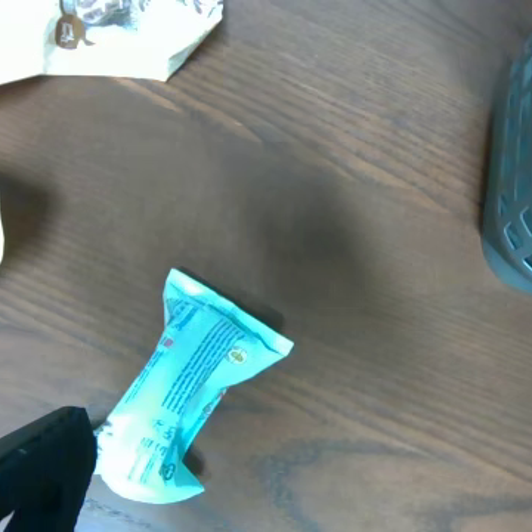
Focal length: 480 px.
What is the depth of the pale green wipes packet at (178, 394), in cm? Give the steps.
Physical size ≈ 11.3 cm
Endpoints: (117, 493), (234, 305)
Apparent size = √((234 − 117)² + (493 − 305)²) = 221 px
Depth = focal length × physical size / apparent size = 480 × 11.3 / 221 = 24.5 cm
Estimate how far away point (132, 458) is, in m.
0.230
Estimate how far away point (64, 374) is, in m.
0.272
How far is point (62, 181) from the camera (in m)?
0.312
